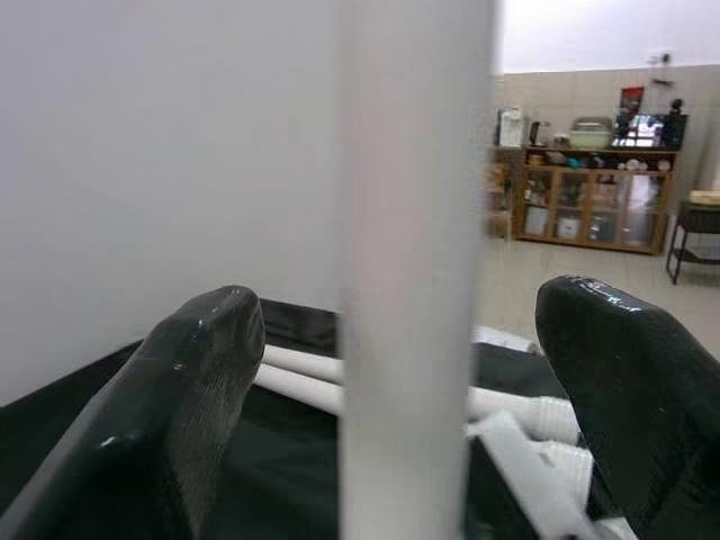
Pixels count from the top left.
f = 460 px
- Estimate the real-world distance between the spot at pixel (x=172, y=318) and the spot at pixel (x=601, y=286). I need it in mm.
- 78 millimeters
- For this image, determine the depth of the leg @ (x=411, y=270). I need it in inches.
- 3.5 inches
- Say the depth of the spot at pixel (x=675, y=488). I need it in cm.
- 6.2 centimeters
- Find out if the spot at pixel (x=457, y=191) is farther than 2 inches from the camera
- yes
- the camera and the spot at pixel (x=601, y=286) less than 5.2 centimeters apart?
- no
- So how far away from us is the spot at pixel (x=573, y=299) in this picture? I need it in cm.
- 8.9 centimeters
